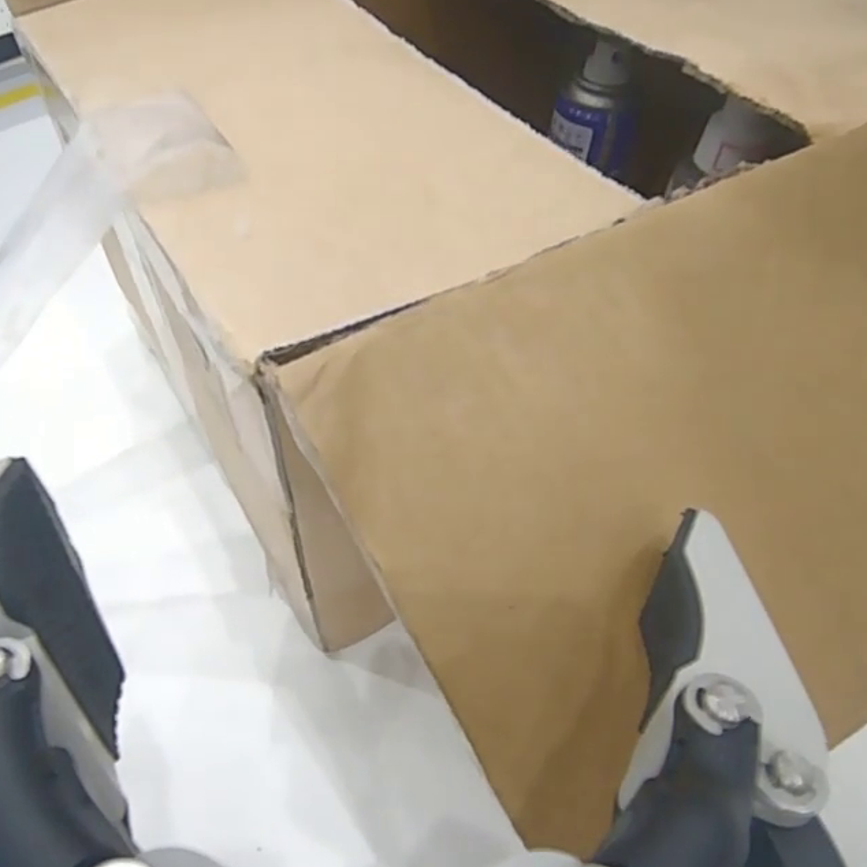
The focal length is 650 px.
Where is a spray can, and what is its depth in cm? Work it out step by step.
Position in the image: (594, 121)
Edge pixels: (560, 91), (631, 112)
Size in pixels = √((631 − 560)² + (112 − 91)²) = 74 px
Actual size ≈ 3.6 cm
Depth = focal length × actual size / size in pixels = 650 × 3.6 / 74 = 31.6 cm
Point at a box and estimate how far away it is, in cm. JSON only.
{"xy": [467, 372], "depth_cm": 13.3}
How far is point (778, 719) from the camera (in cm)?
8.5
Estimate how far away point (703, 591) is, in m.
0.10
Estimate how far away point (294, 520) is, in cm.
18.1
